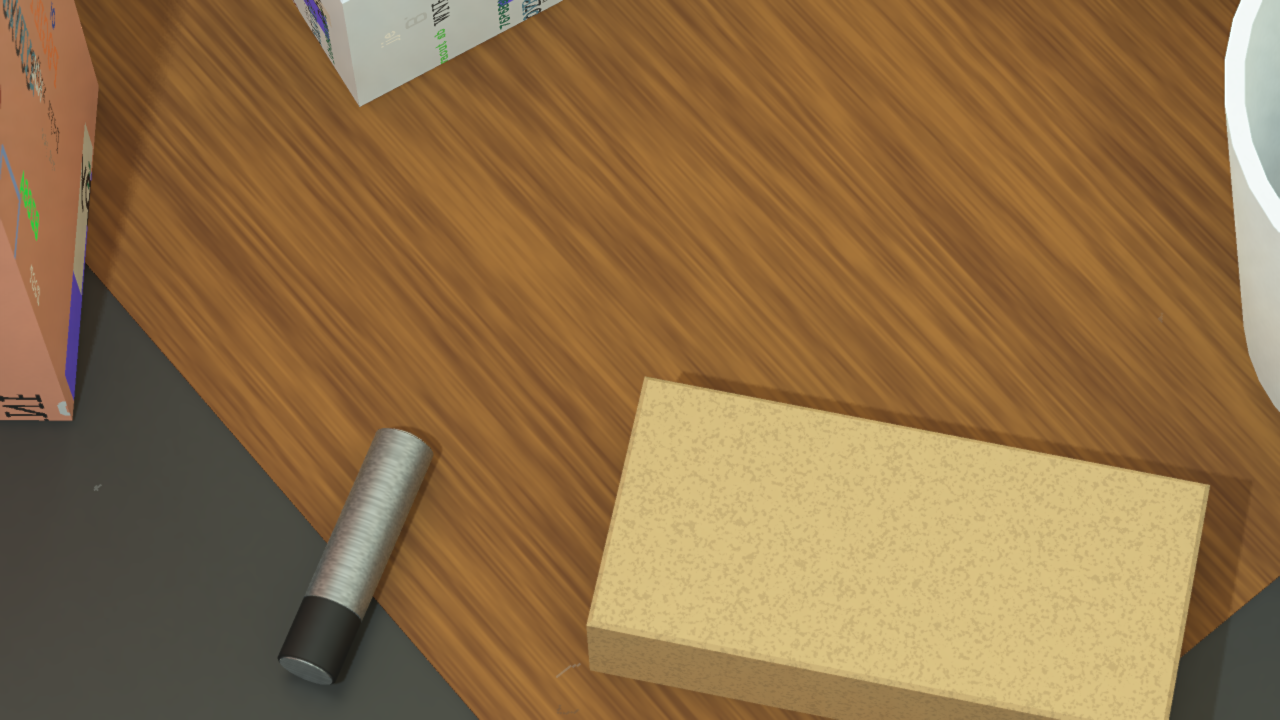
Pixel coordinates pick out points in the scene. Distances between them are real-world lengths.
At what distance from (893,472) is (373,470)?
8.8cm

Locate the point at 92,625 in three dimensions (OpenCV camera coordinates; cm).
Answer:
(-9.2, 4.5, 72.6)

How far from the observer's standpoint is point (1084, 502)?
0.706m

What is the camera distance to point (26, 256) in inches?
27.16

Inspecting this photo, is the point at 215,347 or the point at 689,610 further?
the point at 215,347

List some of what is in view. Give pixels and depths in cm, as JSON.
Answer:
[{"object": "battery", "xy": [355, 556], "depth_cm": 71.9}]

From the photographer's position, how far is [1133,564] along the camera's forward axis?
0.702 metres

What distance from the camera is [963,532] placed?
70.5cm

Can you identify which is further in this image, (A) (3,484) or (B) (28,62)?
(A) (3,484)

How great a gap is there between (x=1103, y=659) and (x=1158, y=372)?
6.6 cm

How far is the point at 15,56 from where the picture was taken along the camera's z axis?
0.677 metres

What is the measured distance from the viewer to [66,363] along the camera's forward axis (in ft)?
2.403

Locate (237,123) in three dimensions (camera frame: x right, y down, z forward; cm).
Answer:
(-7.1, -4.2, 76.3)

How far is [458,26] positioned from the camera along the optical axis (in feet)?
2.484

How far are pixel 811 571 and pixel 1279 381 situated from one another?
0.087 m

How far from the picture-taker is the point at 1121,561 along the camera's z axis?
70.2 cm

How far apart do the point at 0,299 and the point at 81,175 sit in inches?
2.28
